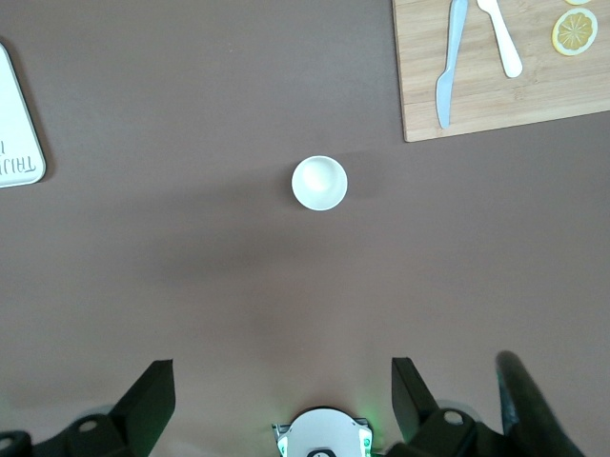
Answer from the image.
1. Say the depth of the surface at [508, 361].
147 mm
2. Camera distance of the surface at [193, 317]?
662 mm
3. Quick one: depth of the surface at [74, 284]?
649 mm
4. Tell me if the surface at [309, 333] is nearer to the camera than 900 mm.
yes
